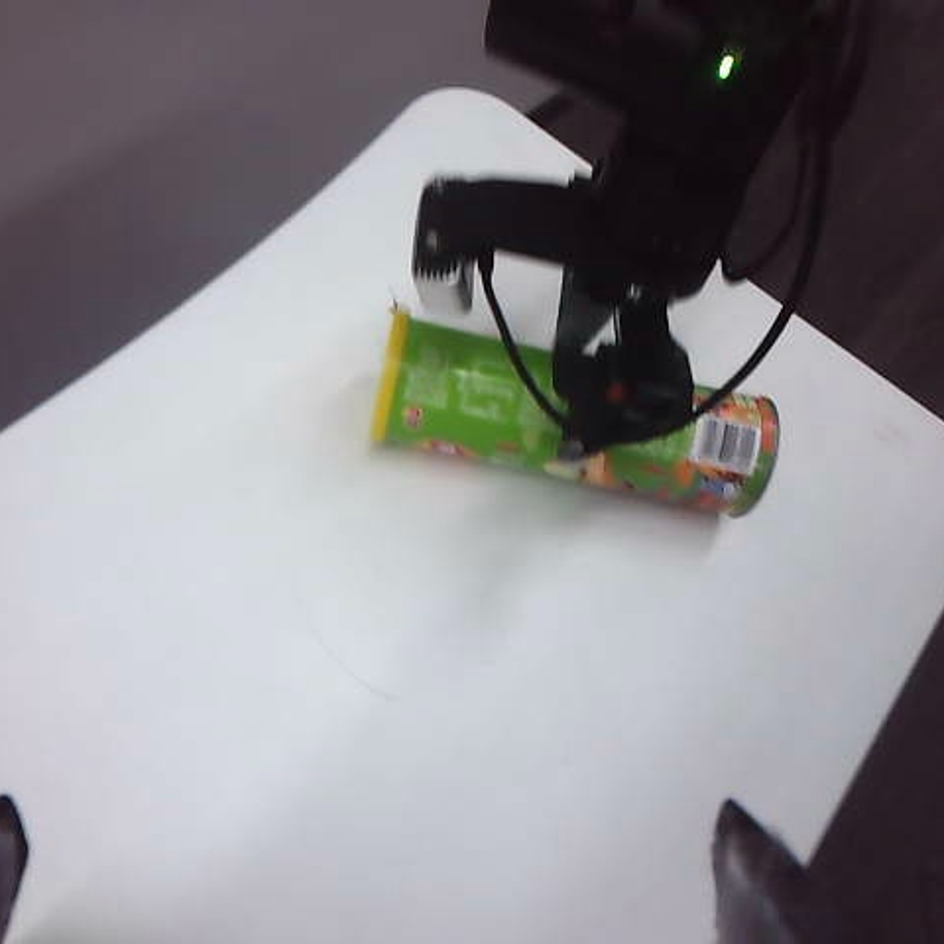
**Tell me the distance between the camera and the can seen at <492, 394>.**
44.7 centimetres

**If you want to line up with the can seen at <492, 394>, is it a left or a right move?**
right

